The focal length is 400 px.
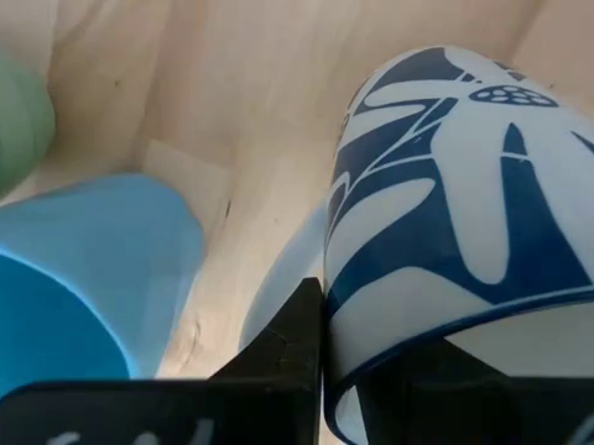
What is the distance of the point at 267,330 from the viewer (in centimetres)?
7.4

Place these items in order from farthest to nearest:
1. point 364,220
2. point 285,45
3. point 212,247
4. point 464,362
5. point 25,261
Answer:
point 212,247, point 285,45, point 25,261, point 364,220, point 464,362

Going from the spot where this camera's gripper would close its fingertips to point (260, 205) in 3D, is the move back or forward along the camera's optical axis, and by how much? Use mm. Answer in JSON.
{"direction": "forward", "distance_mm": 90}

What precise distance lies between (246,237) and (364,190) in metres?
0.12

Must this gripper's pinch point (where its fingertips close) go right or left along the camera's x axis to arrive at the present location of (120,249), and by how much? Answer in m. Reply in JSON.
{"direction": "left", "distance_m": 0.071}

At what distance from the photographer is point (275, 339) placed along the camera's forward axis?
0.07m

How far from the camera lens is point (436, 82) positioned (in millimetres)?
103

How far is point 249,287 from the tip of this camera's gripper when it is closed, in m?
0.12

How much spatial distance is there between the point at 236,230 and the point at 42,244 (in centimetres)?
10.1

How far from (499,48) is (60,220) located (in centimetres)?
17.7

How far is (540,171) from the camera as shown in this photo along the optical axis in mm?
70

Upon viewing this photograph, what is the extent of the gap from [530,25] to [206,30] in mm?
133

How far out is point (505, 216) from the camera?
6.6cm

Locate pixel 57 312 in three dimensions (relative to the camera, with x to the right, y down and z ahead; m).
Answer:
(-0.111, 0.042, 0.186)

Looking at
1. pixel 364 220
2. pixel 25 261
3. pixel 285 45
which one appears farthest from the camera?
pixel 285 45

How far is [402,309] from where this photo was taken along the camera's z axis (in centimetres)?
6.6

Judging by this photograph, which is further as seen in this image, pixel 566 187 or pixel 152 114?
pixel 152 114

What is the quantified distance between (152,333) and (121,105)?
11.0 cm

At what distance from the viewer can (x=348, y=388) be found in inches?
2.93

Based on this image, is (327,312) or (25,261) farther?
(25,261)

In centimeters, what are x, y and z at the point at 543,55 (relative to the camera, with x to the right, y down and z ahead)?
(10.1, -6.9, 16.3)

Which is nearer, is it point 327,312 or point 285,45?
point 327,312

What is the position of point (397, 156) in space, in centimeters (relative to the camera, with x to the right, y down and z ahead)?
(2.2, -1.5, 8.8)

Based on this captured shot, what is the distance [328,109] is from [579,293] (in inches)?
5.51

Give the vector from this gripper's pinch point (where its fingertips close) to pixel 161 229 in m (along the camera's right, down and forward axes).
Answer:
(-0.068, -0.017, 0.058)

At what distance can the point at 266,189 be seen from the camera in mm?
195

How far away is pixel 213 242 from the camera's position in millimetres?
209
